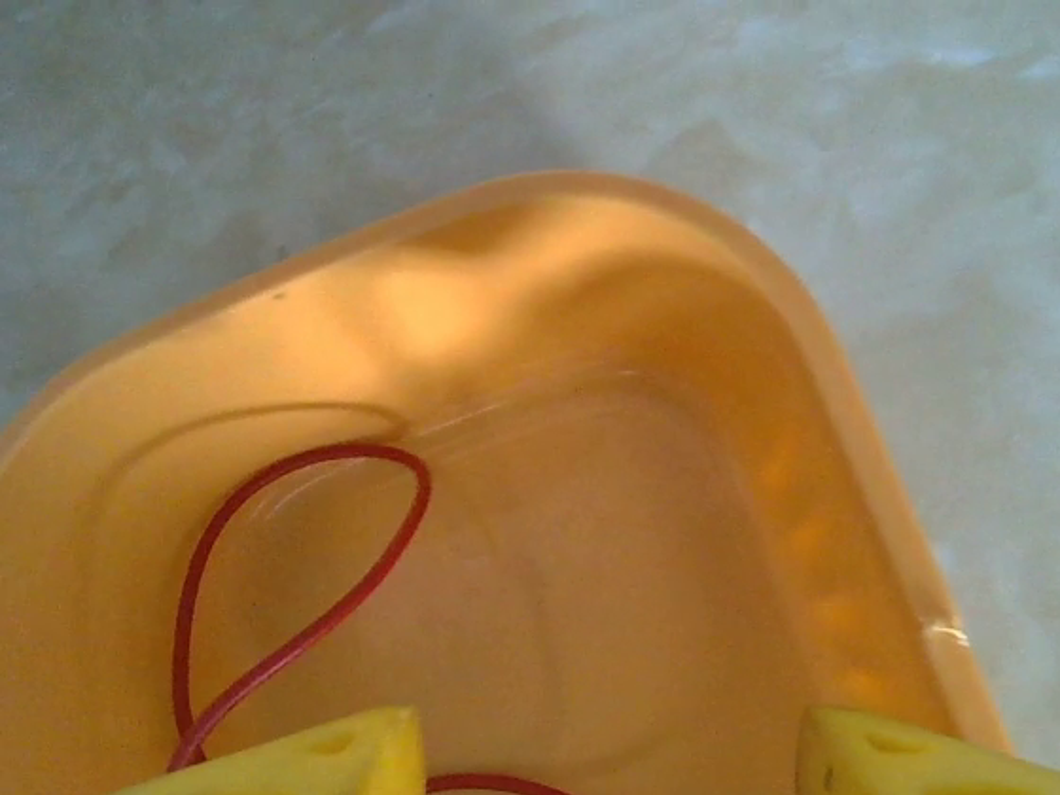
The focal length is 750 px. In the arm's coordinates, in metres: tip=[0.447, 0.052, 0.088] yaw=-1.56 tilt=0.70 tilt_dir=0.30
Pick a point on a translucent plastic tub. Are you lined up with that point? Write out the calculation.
Translucent plastic tub: pixel (625, 379)
Where the gripper would land if lowered straight down: (683, 693)
Gap right in the image: about -0.011 m
Gap up in the image: about 0.071 m
Image right, in the arm's axes = (cos(yaw), sin(yaw)) = (cos(-1.56), sin(-1.56)) = (0.011, -1.000)
Image up, in the arm's axes = (-sin(yaw), cos(yaw)) = (1.000, 0.011)
Move = gap right * image right + gap up * image up = -0.011 * (0.011, -1.000) + 0.071 * (1.000, 0.011) = (0.071, 0.012) m
Target = tip + move = (0.447, 0.052) + (0.071, 0.012) = (0.518, 0.064) m
Length of the move = sqrt(0.071^2 + 0.012^2) = 0.072 m
Lined up (within 0.02 m)? 0.072 >= 0.02, so no
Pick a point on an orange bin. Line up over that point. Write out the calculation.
Orange bin: pixel (862, 513)
Where the gripper would land if lowered straight down: (683, 693)
Gap right in the image: about 0.033 m
Gap up in the image: about 0.030 m
Image right, in the arm's axes = (cos(yaw), sin(yaw)) = (cos(-1.56), sin(-1.56)) = (0.011, -1.000)
Image up, in the arm's axes = (-sin(yaw), cos(yaw)) = (1.000, 0.011)
Move = gap right * image right + gap up * image up = 0.033 * (0.011, -1.000) + 0.030 * (1.000, 0.011) = (0.030, -0.033) m
Target = tip + move = (0.447, 0.052) + (0.030, -0.033) = (0.477, 0.019) m
Length of the move = sqrt(0.030^2 + (-0.033)^2) = 0.045 m
Already lined up (within 0.02 m)? 0.045 >= 0.02, so no
